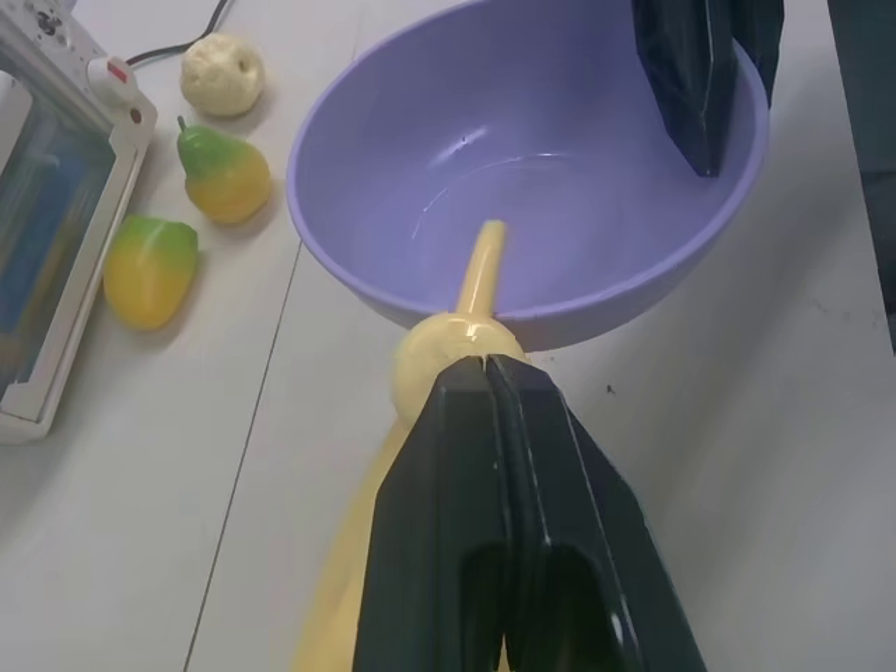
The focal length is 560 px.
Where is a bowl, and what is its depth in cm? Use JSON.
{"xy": [546, 196], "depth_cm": 20.6}
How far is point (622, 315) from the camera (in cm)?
13.5
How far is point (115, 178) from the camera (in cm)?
45.5
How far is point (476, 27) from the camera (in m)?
0.202
